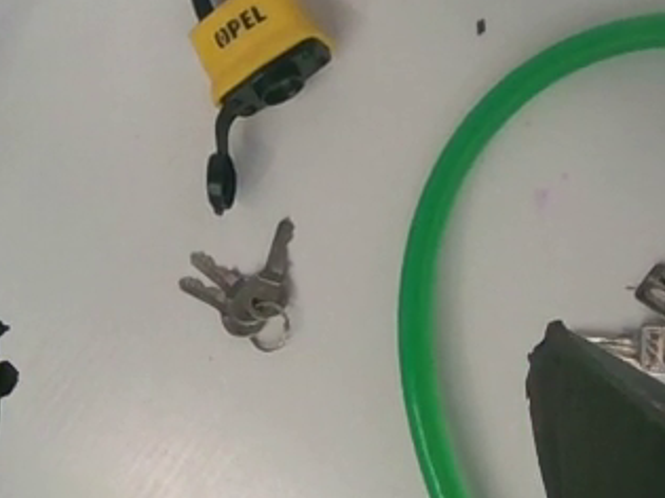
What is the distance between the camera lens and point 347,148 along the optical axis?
1.183 ft

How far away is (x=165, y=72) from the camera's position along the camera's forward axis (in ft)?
1.249

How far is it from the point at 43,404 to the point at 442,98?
0.687ft

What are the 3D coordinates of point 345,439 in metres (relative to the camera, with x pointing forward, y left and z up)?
(0.353, -0.004, -0.073)

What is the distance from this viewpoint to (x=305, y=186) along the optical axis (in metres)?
0.364

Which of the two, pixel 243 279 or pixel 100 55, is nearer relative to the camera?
pixel 243 279

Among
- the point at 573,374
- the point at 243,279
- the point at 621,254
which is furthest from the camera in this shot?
the point at 243,279

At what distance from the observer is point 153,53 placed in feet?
1.255

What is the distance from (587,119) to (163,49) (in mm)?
174

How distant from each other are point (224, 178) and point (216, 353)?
2.82 inches

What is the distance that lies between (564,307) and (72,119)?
218 mm

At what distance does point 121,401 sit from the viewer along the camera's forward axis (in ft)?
1.232

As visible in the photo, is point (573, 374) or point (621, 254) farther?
point (621, 254)

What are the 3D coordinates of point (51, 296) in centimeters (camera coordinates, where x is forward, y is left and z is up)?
(38.6, 12.1, -2.0)

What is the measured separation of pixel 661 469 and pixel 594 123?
0.256 metres

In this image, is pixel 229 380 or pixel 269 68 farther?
pixel 229 380

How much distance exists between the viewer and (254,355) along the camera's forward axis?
1.193 ft

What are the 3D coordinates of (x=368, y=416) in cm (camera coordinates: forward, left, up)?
(35.2, -1.3, -6.4)

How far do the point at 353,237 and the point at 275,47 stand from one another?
0.079 meters

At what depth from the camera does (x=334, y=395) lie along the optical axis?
355 millimetres

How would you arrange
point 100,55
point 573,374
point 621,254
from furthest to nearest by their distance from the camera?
point 100,55 → point 621,254 → point 573,374

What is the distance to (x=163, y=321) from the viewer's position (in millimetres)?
373

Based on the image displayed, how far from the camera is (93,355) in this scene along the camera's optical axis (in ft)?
1.245
